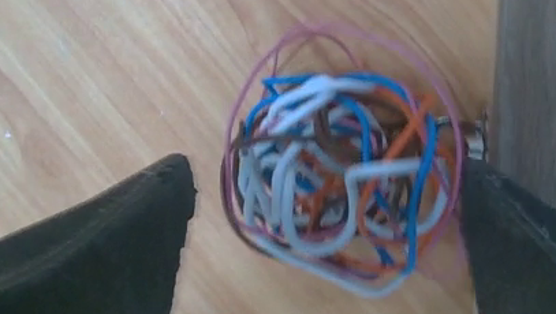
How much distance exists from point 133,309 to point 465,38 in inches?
4.96

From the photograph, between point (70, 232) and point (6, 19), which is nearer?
point (70, 232)

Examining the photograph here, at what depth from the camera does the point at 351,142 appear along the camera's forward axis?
0.164 metres

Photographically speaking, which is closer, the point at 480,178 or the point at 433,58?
the point at 480,178

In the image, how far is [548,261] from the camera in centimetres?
7.7

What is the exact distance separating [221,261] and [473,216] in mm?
116

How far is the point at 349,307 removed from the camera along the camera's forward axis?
0.212 m

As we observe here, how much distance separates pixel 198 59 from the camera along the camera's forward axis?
199 mm

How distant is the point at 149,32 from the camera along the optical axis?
0.200m

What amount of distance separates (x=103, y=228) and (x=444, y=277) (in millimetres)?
135

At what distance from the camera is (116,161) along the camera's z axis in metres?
0.216

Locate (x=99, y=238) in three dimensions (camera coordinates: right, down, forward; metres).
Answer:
(-0.027, 0.012, 0.097)

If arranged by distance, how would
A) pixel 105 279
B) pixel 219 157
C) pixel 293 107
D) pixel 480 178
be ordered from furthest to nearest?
pixel 219 157 → pixel 293 107 → pixel 480 178 → pixel 105 279

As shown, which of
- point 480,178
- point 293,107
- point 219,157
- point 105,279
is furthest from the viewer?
point 219,157

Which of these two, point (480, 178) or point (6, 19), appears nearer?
point (480, 178)

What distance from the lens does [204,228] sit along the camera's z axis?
21.6 centimetres

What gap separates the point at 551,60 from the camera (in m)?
0.151

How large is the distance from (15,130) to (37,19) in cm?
4.1

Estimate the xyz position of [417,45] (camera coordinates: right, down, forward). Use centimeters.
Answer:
(4.4, -3.5, 18.0)

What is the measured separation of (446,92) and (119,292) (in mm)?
122

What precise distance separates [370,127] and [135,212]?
7.7cm

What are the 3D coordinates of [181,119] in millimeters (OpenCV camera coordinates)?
(-32, -13, 206)

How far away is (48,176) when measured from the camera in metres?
0.224
